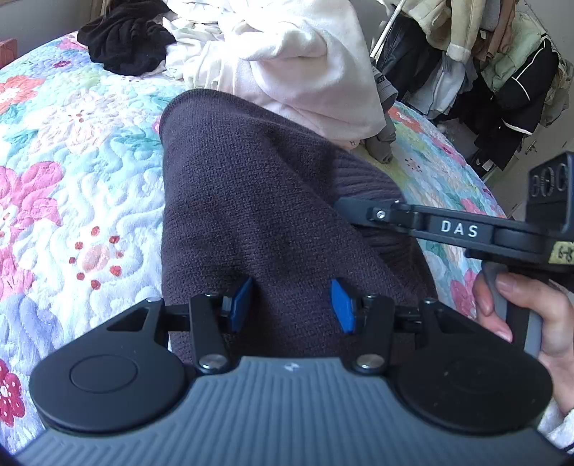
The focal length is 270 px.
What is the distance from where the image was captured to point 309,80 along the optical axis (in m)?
0.286

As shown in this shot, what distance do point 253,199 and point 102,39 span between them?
0.541 m

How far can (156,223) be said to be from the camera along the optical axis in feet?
0.681

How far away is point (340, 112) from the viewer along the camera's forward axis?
1.092 feet

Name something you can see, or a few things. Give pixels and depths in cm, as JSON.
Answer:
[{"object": "dark purple knit garment", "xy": [250, 200], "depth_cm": 14.6}, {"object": "black crumpled garment", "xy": [125, 43], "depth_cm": 35.9}]

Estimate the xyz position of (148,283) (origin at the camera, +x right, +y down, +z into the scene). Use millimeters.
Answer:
(-105, 45, 174)

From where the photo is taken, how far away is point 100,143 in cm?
23.4

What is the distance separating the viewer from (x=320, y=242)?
14.3cm

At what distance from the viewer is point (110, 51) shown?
1.142 feet

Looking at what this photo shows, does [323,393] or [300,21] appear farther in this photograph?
[300,21]

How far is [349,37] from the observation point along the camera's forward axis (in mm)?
304

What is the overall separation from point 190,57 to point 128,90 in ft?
0.494

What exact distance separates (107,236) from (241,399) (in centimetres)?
19.3

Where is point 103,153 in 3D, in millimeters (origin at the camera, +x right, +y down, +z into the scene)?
(-199, -73, 228)

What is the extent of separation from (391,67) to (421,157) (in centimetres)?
79.1

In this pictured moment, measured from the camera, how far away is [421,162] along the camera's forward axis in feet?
1.844

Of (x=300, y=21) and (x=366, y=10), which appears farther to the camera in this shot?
(x=366, y=10)

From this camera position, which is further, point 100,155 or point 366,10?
point 366,10
